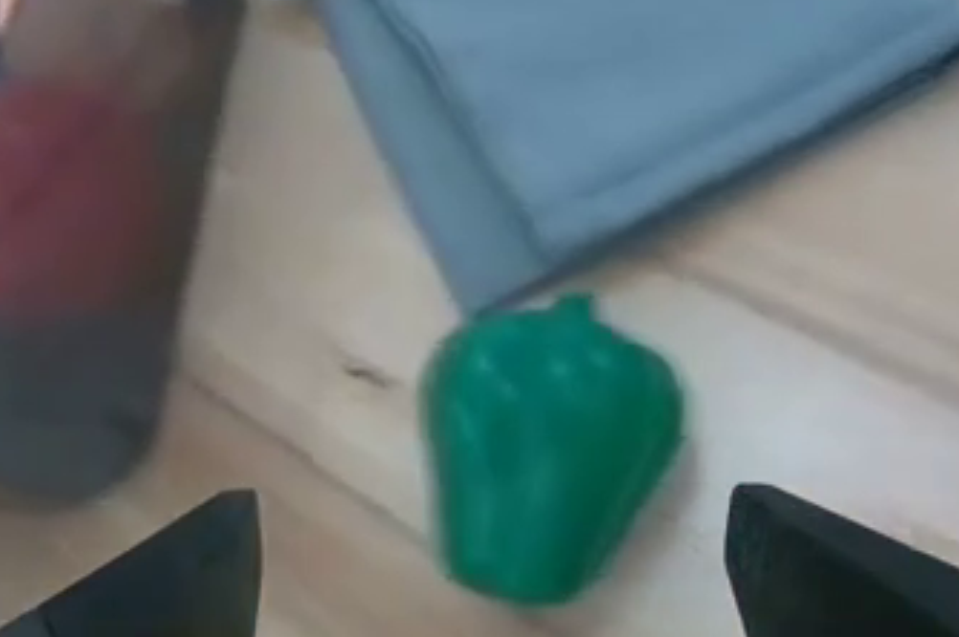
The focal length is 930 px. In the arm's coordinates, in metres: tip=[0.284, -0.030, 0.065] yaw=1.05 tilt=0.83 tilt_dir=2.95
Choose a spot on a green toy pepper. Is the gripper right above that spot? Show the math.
Green toy pepper: at (555, 449)
Where the gripper would land: (584, 598)
Gap right in the picture ≈ 0.000 m
Gap up in the picture ≈ 0.023 m
Picture right, in the arm's axes = (cos(yaw), sin(yaw)) = (cos(1.05), sin(1.05)) = (0.498, 0.867)
Picture up, in the arm's axes = (-sin(yaw), cos(yaw)) = (-0.867, 0.498)
Move = gap right × picture right + gap up × picture up = 0.000 × (0.498, 0.867) + 0.023 × (-0.867, 0.498) = (-0.020, 0.011) m
New position = tip + move = (0.284, -0.030) + (-0.020, 0.011) = (0.264, -0.019) m
Length of the move = √((-0.020)² + 0.011²) = 0.023 m
Lined up (within 0.02 m)? 0.023 ≥ 0.02, so no
